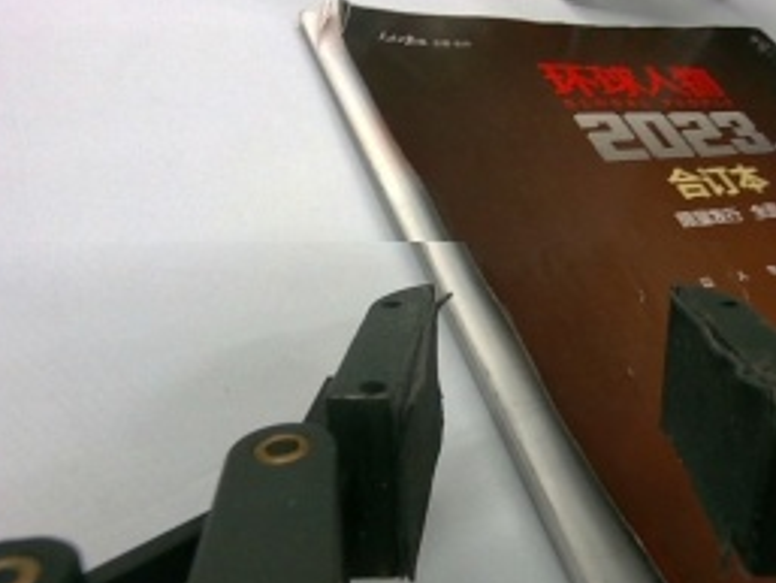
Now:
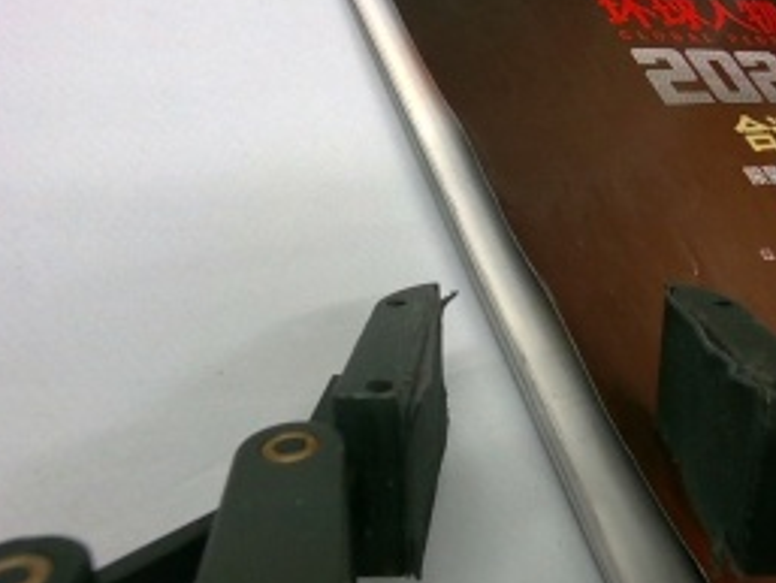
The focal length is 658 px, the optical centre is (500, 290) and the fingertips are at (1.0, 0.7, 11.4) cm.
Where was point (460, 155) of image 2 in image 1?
[424, 210]
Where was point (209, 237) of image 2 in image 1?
[209, 279]
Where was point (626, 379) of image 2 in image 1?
[584, 390]
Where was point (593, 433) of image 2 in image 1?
[549, 436]
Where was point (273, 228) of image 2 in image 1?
[265, 270]
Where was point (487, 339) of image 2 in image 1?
[456, 357]
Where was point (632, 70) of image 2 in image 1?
[576, 133]
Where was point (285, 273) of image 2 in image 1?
[278, 306]
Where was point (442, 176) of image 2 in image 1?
[409, 227]
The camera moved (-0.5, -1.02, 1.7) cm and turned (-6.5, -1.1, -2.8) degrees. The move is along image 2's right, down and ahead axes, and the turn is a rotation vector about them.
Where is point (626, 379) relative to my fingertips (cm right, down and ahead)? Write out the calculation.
In image 1: (584, 390)
Lens distortion: small
Without the rotation = (584, 390) rotated by (6.5, 1.1, 2.8) degrees = (593, 319)
Disparity in y = 319 - 379 = -60 px
Pixels from centre = 319 - 290 = 29 px
Depth = (focal length · move down - pixels from centre · move ahead) / disparity = (658 · (-1.02) - 29 · 1.7) / (-60) = (-671.16 - 49.3) / (-60) = -720.46 / (-60) = 12.0 cm
Right of the camera = (x - centre x) · depth / focal length = (626 - 500) · 12.0 / 658 = 2.3 cm
Down from the camera = (y - centre y) · depth / focal length = (379 - 290) · 12.0 / 658 = 1.6 cm
Offset = (right, down, depth) - fingertips = (2.3, 1.6, 12.0) - (1.0, 0.7, 11.4) = (1.3, 0.9, 0.6) cm
Between the fingers? maybe
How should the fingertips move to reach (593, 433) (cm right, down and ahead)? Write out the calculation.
In image 1: (549, 436)
Lens distortion: small
Without the rotation = (549, 436) rotated by (6.5, 1.1, 2.8) degrees = (555, 362)
Disparity in y = 362 - 433 = -71 px
Pixels from centre = 362 - 290 = 72 px
Depth = (focal length · move down - pixels from centre · move ahead) / disparity = (658 · (-1.02) - 72 · 1.7) / (-71) = (-671.16 - 122.4) / (-71) = -793.56 / (-71) = 11.2 cm
Right of the camera = (x - centre x) · depth / focal length = (593 - 500) · 11.2 / 658 = 1.6 cm
Down from the camera = (y - centre y) · depth / focal length = (433 - 290) · 11.2 / 658 = 2.4 cm
Offset = (right, down, depth) - fingertips = (1.6, 2.4, 11.2) - (1.0, 0.7, 11.4) = (0.6, 1.7, -0.2) cm
Between the fingers? maybe
